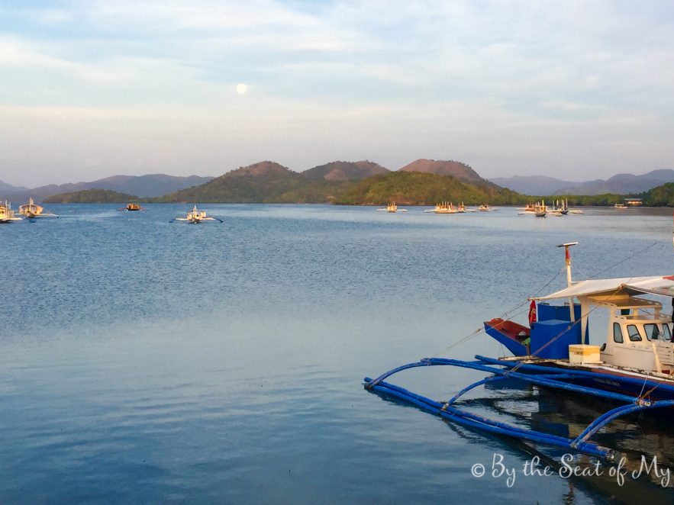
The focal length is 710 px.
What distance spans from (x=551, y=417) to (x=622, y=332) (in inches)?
171

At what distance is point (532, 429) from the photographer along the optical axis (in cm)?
2383

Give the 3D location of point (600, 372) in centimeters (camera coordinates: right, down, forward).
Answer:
(943, 430, 2515)

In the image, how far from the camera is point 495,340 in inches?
1446

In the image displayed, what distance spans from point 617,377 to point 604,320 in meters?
16.1

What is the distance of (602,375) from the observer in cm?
2486

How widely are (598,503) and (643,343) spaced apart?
946 cm

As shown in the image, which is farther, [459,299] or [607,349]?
[459,299]

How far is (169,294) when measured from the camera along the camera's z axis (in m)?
52.9

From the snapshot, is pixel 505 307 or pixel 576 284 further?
pixel 505 307

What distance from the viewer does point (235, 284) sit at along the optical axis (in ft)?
198

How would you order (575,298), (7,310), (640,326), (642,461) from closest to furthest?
(642,461)
(640,326)
(575,298)
(7,310)

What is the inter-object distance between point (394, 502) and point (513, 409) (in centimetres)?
942

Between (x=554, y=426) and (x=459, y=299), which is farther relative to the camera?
(x=459, y=299)

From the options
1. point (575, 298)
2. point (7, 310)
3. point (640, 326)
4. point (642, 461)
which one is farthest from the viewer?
point (7, 310)

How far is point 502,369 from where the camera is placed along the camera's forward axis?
1136 inches

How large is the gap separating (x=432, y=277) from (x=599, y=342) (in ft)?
97.3

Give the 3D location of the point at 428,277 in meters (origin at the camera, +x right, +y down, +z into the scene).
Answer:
(8.34, 2.26, 64.32)

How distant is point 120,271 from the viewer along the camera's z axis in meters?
69.2

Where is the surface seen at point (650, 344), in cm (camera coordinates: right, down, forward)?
(1144, 336, 2559)

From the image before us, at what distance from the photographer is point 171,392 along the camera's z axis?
27.3 metres

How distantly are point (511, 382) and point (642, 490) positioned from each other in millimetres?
11174

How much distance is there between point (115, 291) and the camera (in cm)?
5433
